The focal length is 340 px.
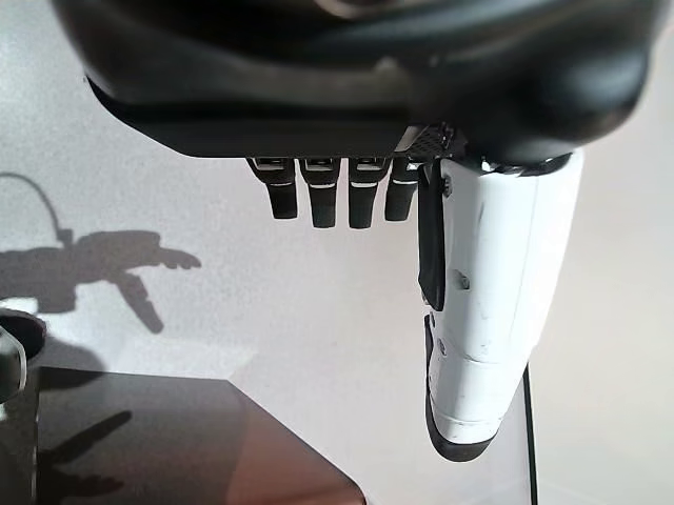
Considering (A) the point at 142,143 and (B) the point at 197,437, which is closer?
(B) the point at 197,437

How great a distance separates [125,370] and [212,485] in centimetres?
29.6

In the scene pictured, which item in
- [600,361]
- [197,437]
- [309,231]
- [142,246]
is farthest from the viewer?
[600,361]

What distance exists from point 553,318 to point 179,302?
1.471 m

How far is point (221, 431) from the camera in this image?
37.5 cm

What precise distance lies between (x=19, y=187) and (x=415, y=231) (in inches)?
35.07

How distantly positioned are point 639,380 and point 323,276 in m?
1.267

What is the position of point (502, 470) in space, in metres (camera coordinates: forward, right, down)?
(1.267, 0.582, 0.830)

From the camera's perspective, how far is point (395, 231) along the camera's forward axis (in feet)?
3.236

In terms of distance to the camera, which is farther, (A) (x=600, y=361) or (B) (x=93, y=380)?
(A) (x=600, y=361)

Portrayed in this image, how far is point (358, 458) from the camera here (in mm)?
775

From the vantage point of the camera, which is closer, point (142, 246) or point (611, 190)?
point (142, 246)

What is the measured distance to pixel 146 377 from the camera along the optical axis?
49.4cm

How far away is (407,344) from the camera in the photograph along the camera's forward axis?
0.953m

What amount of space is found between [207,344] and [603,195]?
5.128 ft

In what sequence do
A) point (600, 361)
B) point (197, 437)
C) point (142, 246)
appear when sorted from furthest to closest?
point (600, 361), point (142, 246), point (197, 437)

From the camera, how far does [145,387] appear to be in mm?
458

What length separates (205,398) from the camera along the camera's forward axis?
46.5 cm

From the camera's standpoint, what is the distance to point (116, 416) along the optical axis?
14.19 inches

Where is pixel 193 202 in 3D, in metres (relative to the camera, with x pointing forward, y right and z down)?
(0.586, -0.262, -0.077)

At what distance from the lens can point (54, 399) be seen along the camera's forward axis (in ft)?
1.227

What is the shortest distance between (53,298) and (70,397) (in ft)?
0.445

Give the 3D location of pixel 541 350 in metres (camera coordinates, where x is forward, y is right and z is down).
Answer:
(1.458, 0.835, 0.441)
